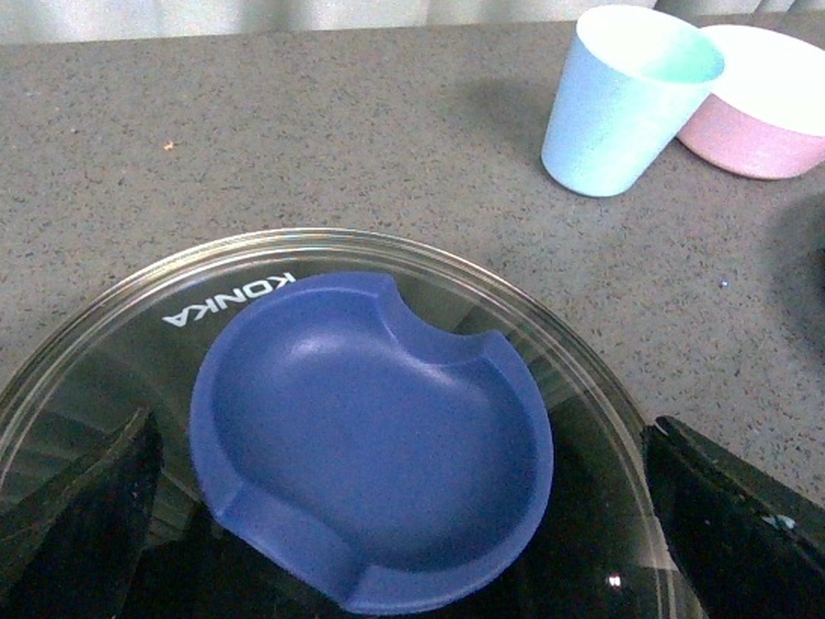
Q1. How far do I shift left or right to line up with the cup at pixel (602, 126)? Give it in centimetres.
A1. 12.7 cm to the right.

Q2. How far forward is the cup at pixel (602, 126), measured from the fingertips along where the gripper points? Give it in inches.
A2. 9.4 in.

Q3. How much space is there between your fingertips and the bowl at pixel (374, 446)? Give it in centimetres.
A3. 0.4 cm.

